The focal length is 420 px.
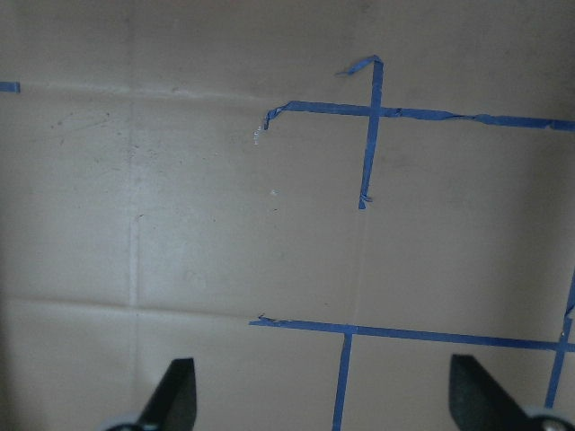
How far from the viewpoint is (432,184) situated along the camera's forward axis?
1.448 feet

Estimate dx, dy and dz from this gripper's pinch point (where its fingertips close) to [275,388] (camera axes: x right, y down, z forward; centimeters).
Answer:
(-2.8, 14.7, 33.4)

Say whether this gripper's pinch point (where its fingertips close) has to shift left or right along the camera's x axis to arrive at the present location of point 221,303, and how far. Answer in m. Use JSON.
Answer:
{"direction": "left", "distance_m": 0.089}

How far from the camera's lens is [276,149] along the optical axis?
1.446 ft

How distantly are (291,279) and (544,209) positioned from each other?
280mm

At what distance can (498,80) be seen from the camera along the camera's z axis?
0.419m

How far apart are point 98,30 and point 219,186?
0.655ft

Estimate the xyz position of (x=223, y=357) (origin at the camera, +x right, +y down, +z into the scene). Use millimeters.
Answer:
(-77, 167, 489)

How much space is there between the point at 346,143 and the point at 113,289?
0.309 metres

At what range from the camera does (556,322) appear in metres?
0.465

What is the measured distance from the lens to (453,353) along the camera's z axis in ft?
1.565

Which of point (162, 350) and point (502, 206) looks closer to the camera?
point (502, 206)

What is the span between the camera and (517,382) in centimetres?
48.1

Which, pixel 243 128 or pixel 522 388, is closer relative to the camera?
pixel 243 128

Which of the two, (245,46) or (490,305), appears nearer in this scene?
(245,46)

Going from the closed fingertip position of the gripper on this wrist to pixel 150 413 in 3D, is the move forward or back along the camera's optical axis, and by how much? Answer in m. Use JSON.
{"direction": "back", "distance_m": 0.049}

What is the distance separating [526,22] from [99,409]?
2.093 ft

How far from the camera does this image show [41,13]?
1.389 ft

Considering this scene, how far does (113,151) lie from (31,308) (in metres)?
0.214

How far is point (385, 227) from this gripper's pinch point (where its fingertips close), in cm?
31.0

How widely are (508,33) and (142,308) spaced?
1.591 ft

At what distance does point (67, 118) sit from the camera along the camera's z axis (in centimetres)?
44.3

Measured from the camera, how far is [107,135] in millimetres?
445

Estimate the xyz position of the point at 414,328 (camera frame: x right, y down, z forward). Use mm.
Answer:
(142, 128, 473)

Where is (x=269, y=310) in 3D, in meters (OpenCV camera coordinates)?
(-0.022, 0.108, 0.475)
